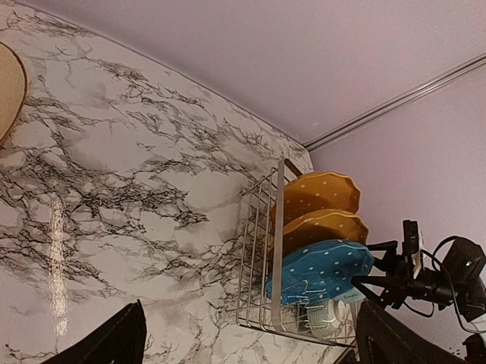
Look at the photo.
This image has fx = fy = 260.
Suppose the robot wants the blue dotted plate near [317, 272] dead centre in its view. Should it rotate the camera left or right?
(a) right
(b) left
a

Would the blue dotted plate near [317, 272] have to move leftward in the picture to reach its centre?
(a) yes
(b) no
a

